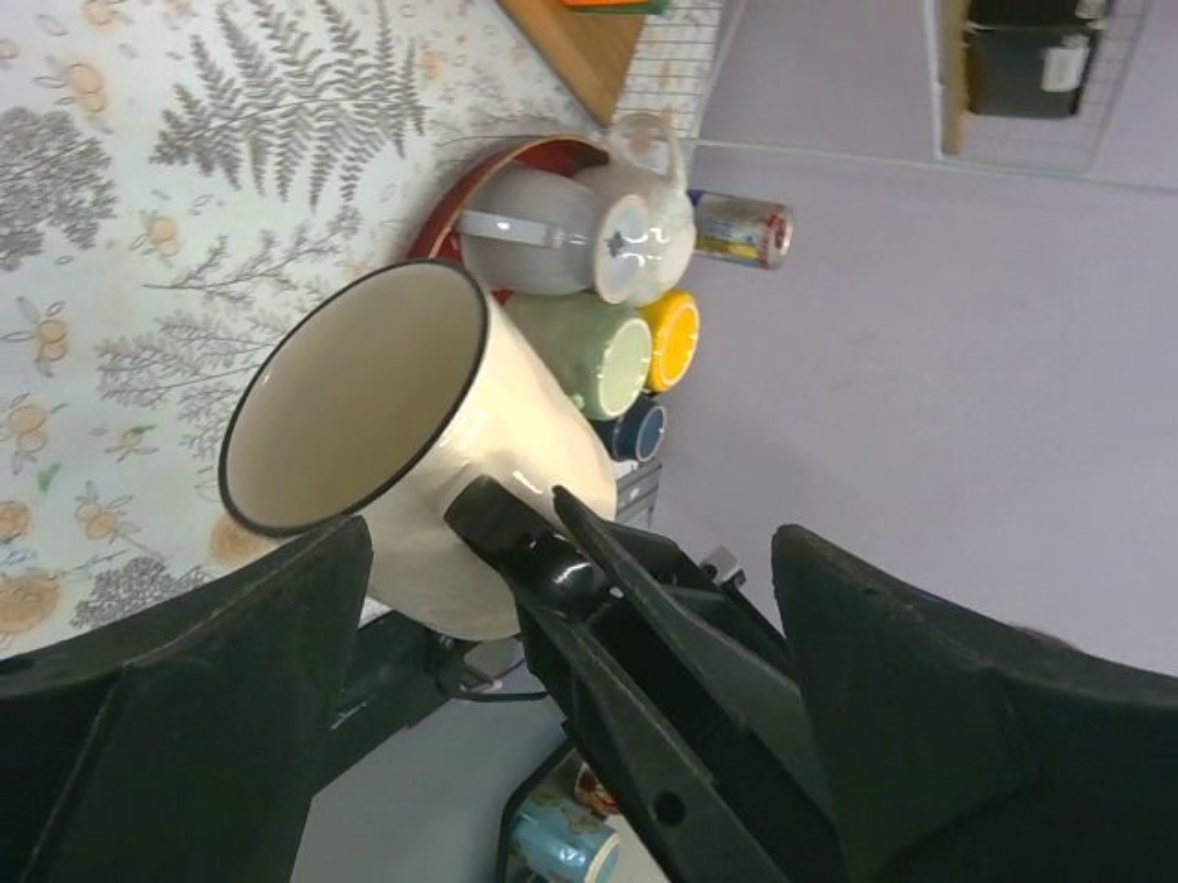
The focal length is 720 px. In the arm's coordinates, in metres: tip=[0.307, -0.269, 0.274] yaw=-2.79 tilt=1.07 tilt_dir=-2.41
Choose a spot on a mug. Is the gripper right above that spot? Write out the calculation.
Mug: pixel (426, 442)
Going straight down, the gripper lands at: (503, 510)
Gap right in the picture ≈ 0.000 m
Gap up in the picture ≈ 0.012 m
Picture right, in the arm's axes = (cos(yaw), sin(yaw)) = (cos(-2.79), sin(-2.79)) = (-0.939, -0.344)
Picture up, in the arm's axes = (-sin(yaw), cos(yaw)) = (0.344, -0.939)
Move = gap right * picture right + gap up * picture up = 0.000 * (-0.939, -0.344) + 0.012 * (0.344, -0.939) = (0.004, -0.011) m
Target = tip + move = (0.307, -0.269) + (0.004, -0.011) = (0.311, -0.280) m
Distance to move = sqrt(0.004^2 + (-0.011)^2) = 0.012 m
Lined up (within 0.02 m)? 0.012 < 0.02, so yes
